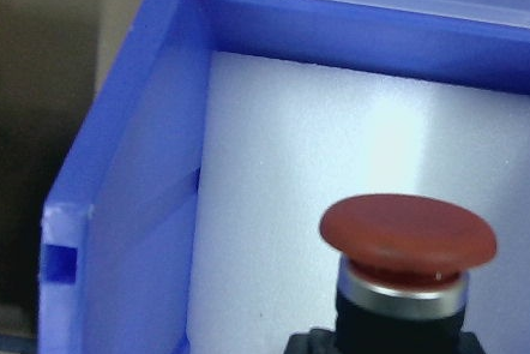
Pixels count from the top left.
[request] In the camera view, which way is the red button from the white foam: left or right?
[reply] right
[request] Thinking about the white foam, would the red button need to go farther away from the camera or closer to the camera to end up in the same spot?
[reply] farther
[request] if the fingers only open to 0.02 m, is the red button narrow enough for them?
[reply] Nope.
[request] Relative to the photo, should the red button be pushed down or up so it arrives at the white foam?
[reply] up
